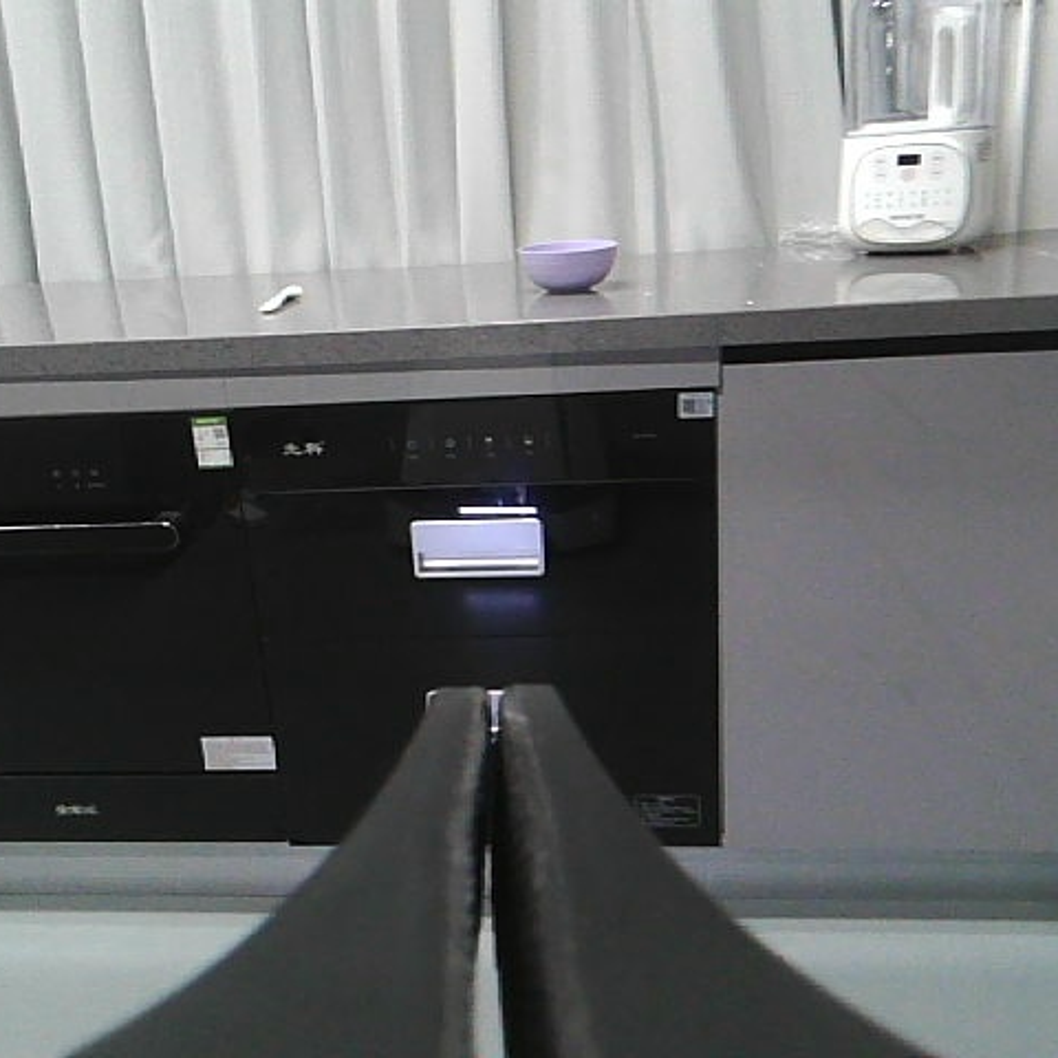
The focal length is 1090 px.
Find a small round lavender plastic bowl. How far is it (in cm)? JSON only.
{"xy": [569, 265], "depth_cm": 141.4}
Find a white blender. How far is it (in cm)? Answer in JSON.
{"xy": [922, 56], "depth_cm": 149.2}
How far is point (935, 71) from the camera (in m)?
1.501
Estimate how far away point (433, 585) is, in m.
1.351
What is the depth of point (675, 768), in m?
1.401
